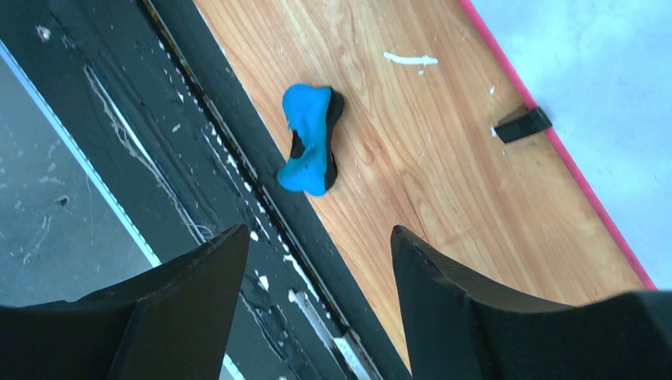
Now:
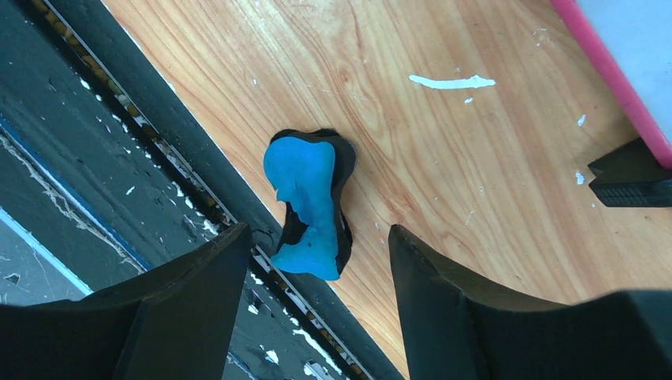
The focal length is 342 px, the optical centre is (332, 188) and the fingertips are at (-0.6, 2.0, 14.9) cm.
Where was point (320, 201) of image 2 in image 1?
[317, 130]
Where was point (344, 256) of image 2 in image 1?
[330, 175]
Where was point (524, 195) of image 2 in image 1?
[457, 143]
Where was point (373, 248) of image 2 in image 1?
[351, 181]
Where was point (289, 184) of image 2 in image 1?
[298, 117]
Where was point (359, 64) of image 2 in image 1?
[352, 43]
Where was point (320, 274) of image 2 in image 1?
[312, 190]
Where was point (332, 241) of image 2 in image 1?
[323, 162]
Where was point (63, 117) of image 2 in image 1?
[139, 69]
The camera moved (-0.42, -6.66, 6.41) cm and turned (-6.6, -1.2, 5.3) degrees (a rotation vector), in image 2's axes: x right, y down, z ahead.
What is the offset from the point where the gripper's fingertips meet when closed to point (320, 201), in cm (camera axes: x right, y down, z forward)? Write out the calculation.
In image 1: (317, 130)
Lens distortion: small
Without the rotation = (317, 130) rotated by (6.6, 1.2, -5.3) degrees = (317, 90)
Shift in y = 90 - 201 = -111 px
Pixels from centre = 90 - 188 = -98 px
Depth = (focal length * move down - pixels from centre * move ahead) / shift = (342 * (-6.66) - (-98) * 6.41) / (-111) = (-2277.72 - (-628.18)) / (-111) = -1649.54 / (-111) = 14.9 cm
Right of the camera = (x - centre x) * depth / focal length = (320 - 332) * 14.9 / 342 = -0.5 cm
Down from the camera = (y - centre y) * depth / focal length = (201 - 188) * 14.9 / 342 = 0.6 cm
From the fingertips = (right, down, depth) - fingertips = (-0.5, 0.6, 14.9) - (-0.6, 2.0, 14.9) = (0.1, -1.4, 0.0) cm
Would the fingertips close on that exact spot? maybe
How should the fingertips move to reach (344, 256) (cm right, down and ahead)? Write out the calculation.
In image 1: (330, 175)
Lens distortion: small
Without the rotation = (330, 175) rotated by (6.6, 1.2, -5.3) degrees = (334, 135)
Shift in y = 135 - 256 = -121 px
Pixels from centre = 135 - 188 = -53 px
Depth = (focal length * move down - pixels from centre * move ahead) / shift = (342 * (-6.66) - (-53) * 6.41) / (-121) = (-2277.72 - (-339.73)) / (-121) = -1937.99 / (-121) = 16.0 cm
Right of the camera = (x - centre x) * depth / focal length = (344 - 332) * 16.0 / 342 = 0.6 cm
Down from the camera = (y - centre y) * depth / focal length = (256 - 188) * 16.0 / 342 = 3.2 cm
From the fingertips = (right, down, depth) - fingertips = (0.6, 3.2, 16.0) - (-0.6, 2.0, 14.9) = (1.2, 1.2, 1.1) cm
Would the fingertips close on that exact spot? maybe
